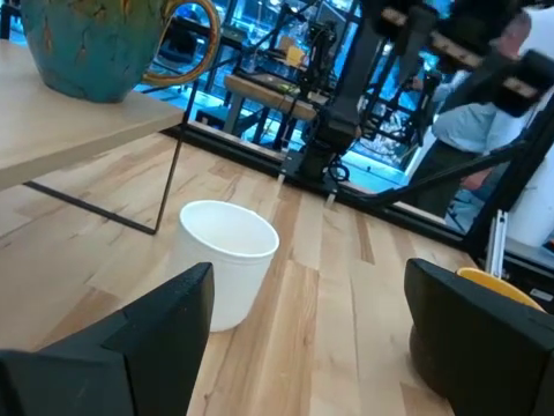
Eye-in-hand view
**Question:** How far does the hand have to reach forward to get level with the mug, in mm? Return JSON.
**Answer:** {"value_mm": 188}

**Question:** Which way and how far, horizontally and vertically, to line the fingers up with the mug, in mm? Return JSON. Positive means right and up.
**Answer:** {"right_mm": -137, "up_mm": 81}

